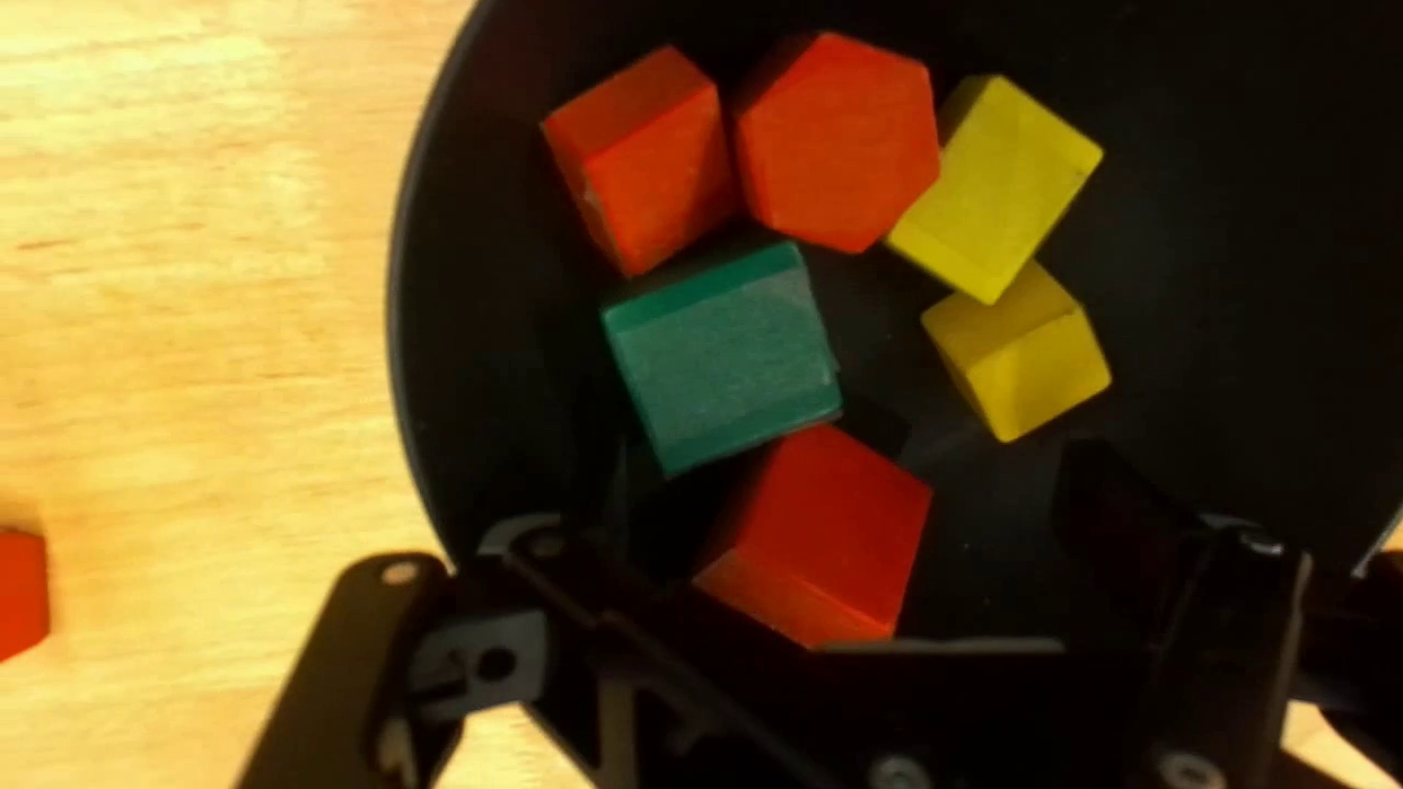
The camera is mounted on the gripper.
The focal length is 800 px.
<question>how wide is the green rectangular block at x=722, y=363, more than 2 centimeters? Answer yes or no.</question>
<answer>yes</answer>
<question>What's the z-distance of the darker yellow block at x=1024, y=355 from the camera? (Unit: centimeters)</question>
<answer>About 16.9 centimeters from the camera.</answer>
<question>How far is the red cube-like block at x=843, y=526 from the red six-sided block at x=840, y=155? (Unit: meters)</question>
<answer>About 0.072 meters, straight-line.</answer>
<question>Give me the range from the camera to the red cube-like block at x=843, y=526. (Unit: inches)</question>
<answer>The camera is 6.4 inches from the red cube-like block at x=843, y=526.</answer>
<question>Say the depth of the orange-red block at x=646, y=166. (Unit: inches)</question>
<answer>That's 5.6 inches.</answer>
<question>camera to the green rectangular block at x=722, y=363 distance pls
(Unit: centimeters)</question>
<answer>Its depth is about 15.2 centimeters.</answer>
